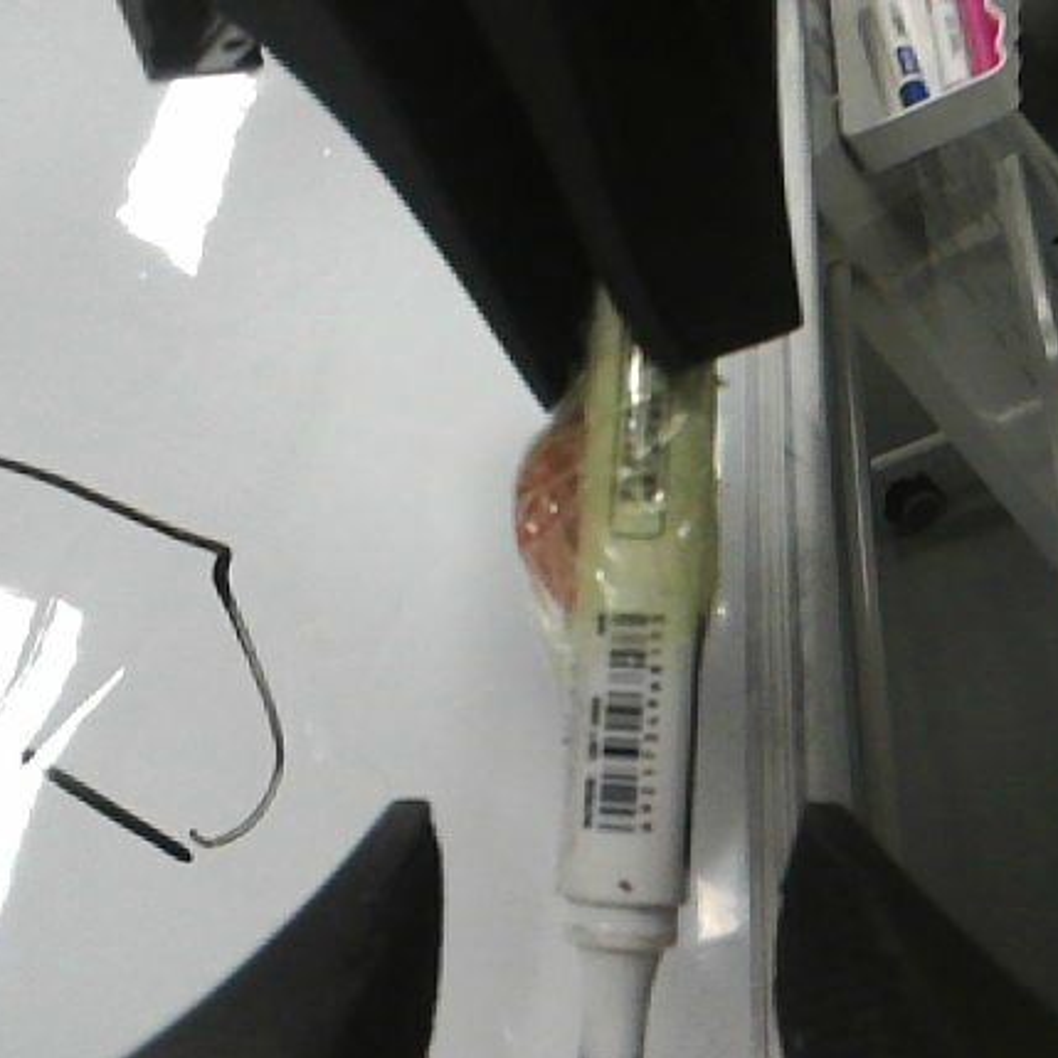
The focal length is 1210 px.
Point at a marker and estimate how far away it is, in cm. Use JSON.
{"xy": [647, 479], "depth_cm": 11.8}
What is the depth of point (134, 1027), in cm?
21.1
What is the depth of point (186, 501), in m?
0.280
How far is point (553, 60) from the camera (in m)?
0.120
